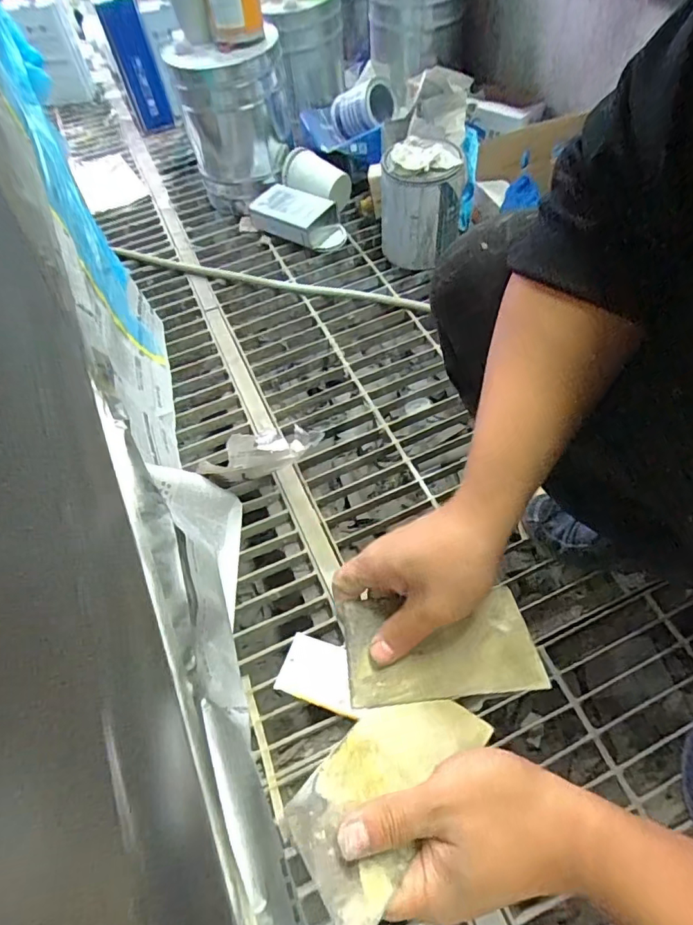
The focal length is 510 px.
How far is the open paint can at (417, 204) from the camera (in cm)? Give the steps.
Endpoints: (420, 138), (420, 271)
Physical size ≈ 27.2 cm
Size in pixels = 271 − 138 = 133 px
Depth = focal length × physical size ÷ size in pixels = 510 × 27.2 ÷ 133 = 104.3 cm
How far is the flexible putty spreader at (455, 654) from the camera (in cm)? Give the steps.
Endpoints: (345, 654), (531, 635)
Physical size ≈ 13.6 cm
Size in pixels = √((531 − 345)² + (654 − 635)²) = 187 px
Depth = focal length × physical size ÷ size in pixels = 510 × 13.6 ÷ 187 = 37.1 cm
